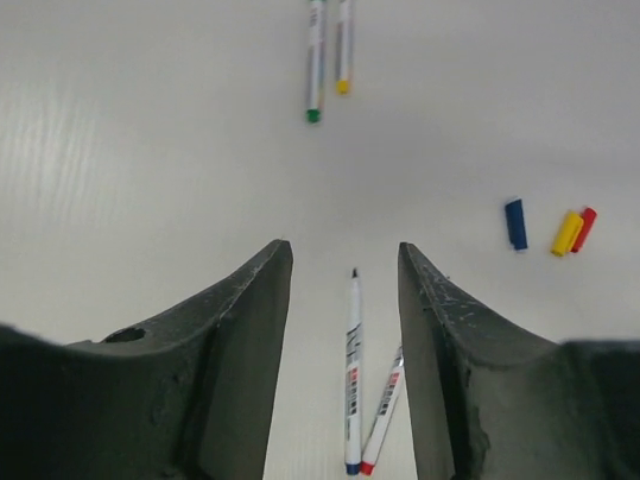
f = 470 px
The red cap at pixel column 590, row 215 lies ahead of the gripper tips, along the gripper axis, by 6.7 in.
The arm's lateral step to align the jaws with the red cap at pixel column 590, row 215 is 7.7 in to the right.
